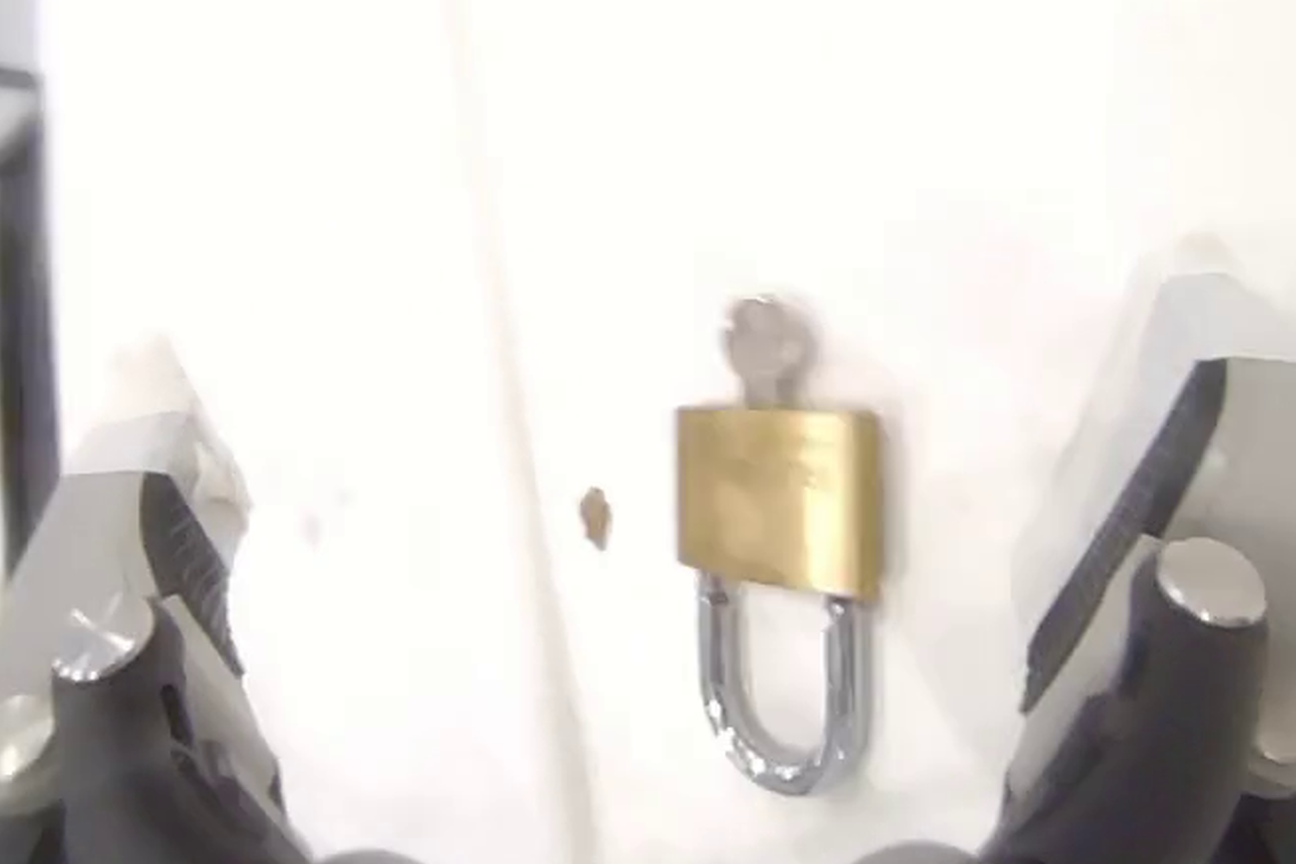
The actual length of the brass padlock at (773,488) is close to 0.098 meters.
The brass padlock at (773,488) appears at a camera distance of 0.180 meters.
